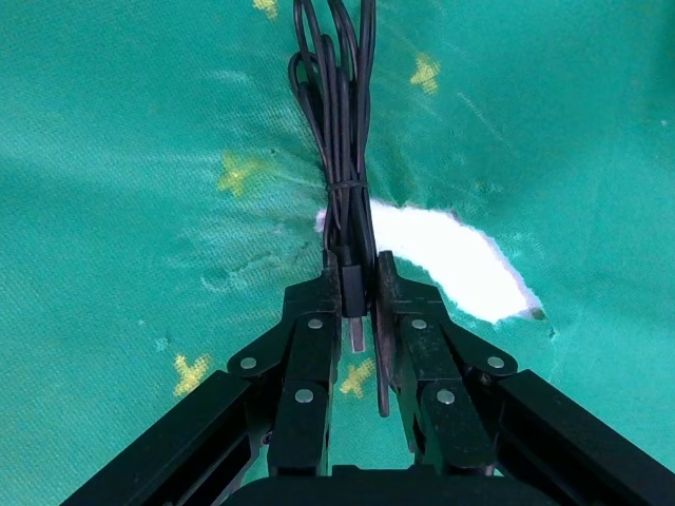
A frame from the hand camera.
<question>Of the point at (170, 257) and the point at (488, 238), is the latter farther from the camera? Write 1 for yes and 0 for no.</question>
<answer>1</answer>
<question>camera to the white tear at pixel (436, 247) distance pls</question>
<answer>20.2cm</answer>
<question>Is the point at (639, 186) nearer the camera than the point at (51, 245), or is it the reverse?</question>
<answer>The point at (51, 245)</answer>
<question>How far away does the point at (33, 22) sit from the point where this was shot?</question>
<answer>15.5cm</answer>
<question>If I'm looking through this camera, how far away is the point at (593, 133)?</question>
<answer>22.2cm</answer>
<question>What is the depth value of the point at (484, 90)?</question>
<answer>20.5cm</answer>
